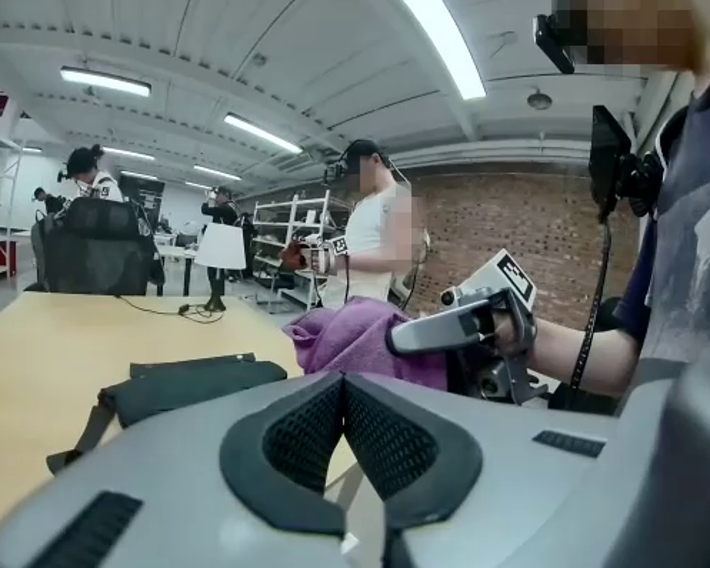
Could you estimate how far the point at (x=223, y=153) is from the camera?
3.948 meters
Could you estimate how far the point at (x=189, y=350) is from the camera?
0.499 meters
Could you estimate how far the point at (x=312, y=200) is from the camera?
3.605 meters
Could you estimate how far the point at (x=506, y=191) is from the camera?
2.239 meters
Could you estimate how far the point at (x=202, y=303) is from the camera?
0.849 meters
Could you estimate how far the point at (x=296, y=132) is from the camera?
2.905 meters
